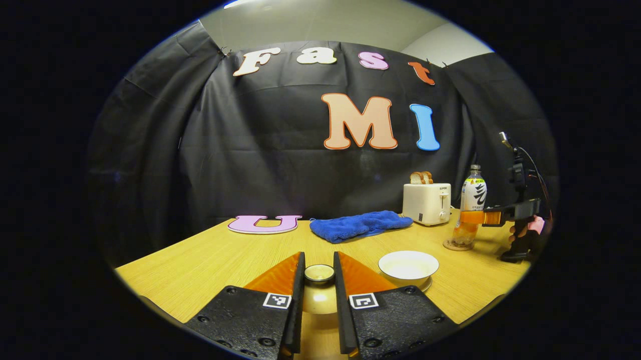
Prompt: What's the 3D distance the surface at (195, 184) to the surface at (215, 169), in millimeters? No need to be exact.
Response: approximately 158mm

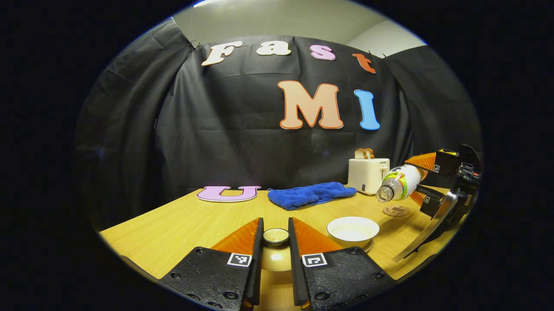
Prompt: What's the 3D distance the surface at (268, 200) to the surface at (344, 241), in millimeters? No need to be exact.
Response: approximately 404mm

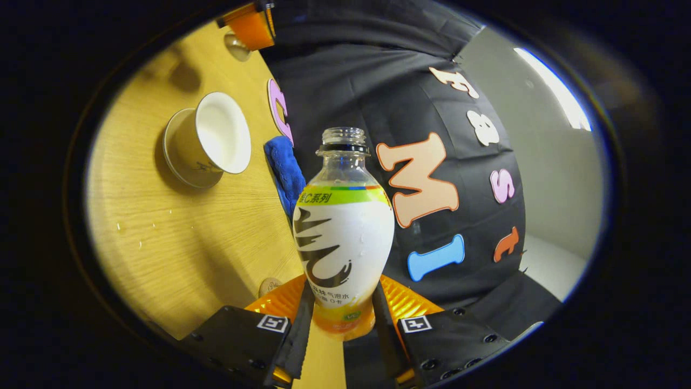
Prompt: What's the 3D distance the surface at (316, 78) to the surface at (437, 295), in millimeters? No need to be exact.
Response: approximately 1409mm

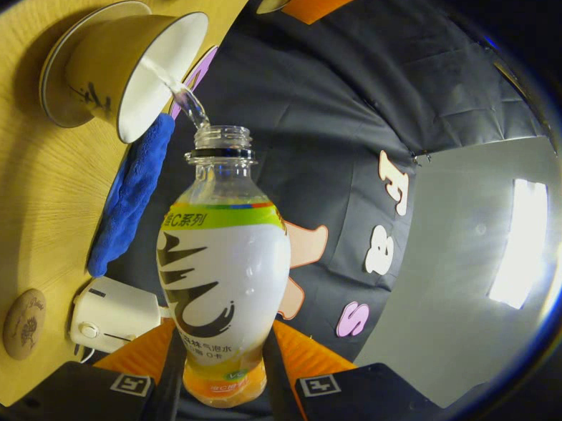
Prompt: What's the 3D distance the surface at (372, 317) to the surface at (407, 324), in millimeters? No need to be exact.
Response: approximately 509mm

